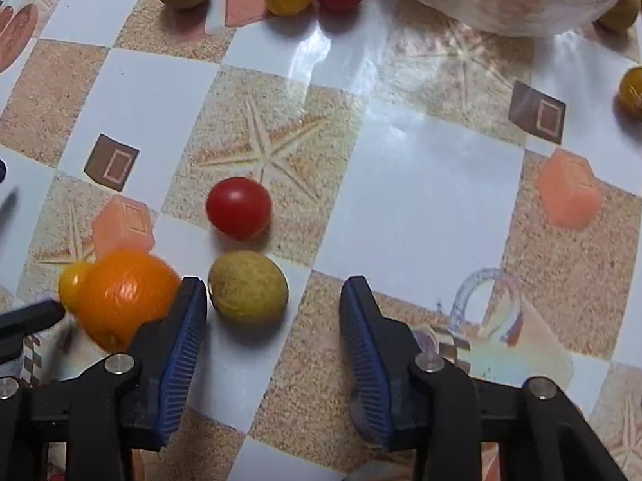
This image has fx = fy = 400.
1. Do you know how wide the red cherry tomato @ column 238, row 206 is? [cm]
~2.1 centimetres
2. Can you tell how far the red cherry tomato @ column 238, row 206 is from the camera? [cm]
~12.7 centimetres
